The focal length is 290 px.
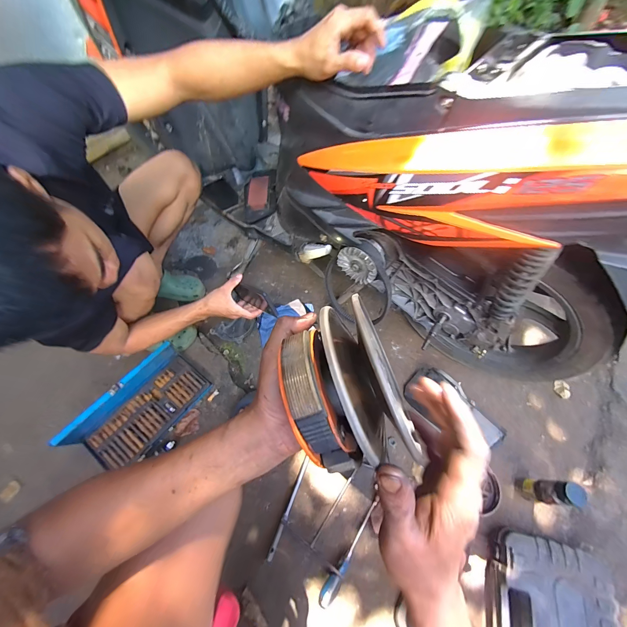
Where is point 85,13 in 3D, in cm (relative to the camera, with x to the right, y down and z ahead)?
(-47.5, -62.4, 60.4)

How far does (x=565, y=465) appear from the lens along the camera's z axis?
0.843m

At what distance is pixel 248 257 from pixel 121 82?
0.538 m

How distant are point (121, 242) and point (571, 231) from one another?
2.396 feet

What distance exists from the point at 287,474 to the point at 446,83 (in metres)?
0.884

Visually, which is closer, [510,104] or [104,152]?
[510,104]

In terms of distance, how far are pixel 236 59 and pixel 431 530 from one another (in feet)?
2.155

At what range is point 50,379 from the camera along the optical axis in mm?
1024

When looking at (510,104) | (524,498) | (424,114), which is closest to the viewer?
(510,104)

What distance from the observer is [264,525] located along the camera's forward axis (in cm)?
73.4

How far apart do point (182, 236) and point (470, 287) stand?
1087 millimetres

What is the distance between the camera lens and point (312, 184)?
1.931 ft

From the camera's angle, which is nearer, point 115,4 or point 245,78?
point 245,78

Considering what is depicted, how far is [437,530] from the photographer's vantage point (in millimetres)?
196

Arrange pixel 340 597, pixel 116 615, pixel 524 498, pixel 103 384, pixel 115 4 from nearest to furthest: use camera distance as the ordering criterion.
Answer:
1. pixel 116 615
2. pixel 115 4
3. pixel 340 597
4. pixel 524 498
5. pixel 103 384

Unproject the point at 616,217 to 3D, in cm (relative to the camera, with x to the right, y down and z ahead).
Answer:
(37.0, -11.7, 35.4)

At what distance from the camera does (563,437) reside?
2.886 feet

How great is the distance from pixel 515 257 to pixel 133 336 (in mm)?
807

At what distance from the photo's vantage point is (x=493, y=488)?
776 millimetres

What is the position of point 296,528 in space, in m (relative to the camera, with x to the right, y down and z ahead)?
(-0.043, 0.545, 0.734)

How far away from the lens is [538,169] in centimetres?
33.2

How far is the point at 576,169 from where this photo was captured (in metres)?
0.315

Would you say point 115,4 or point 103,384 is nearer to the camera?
point 115,4
